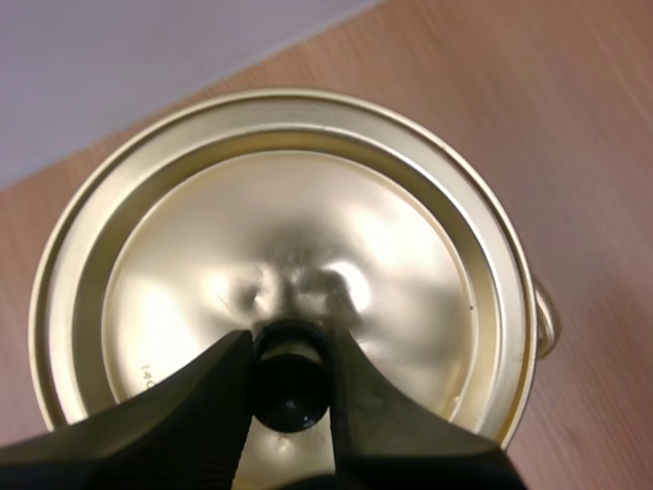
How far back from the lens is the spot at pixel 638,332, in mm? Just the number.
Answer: 256
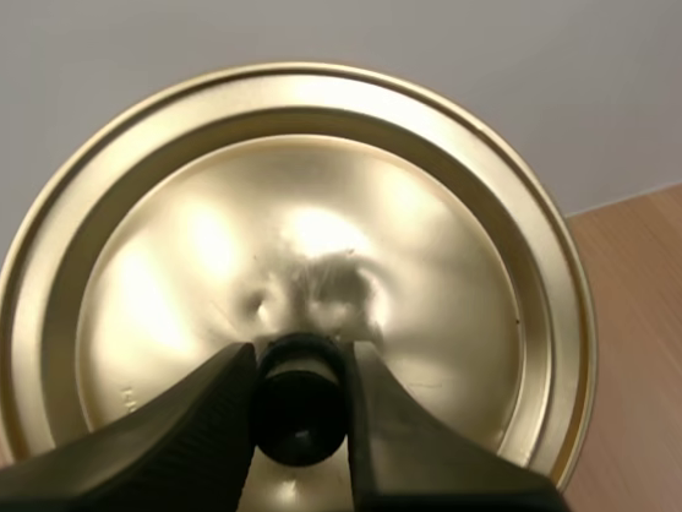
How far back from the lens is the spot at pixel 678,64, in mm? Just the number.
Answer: 325
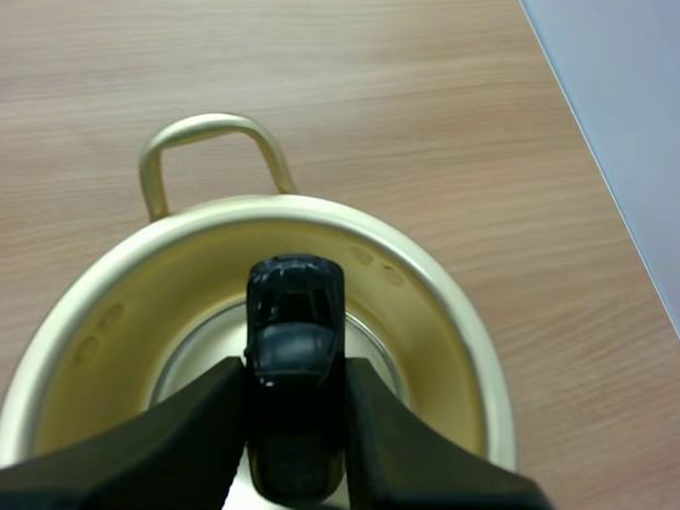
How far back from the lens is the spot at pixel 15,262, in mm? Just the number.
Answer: 219
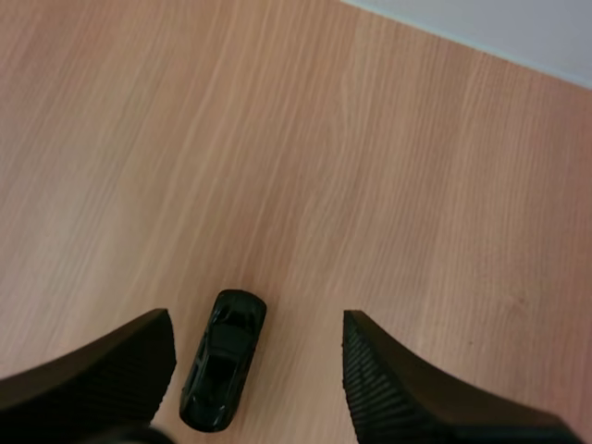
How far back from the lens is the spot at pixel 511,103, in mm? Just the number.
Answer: 245
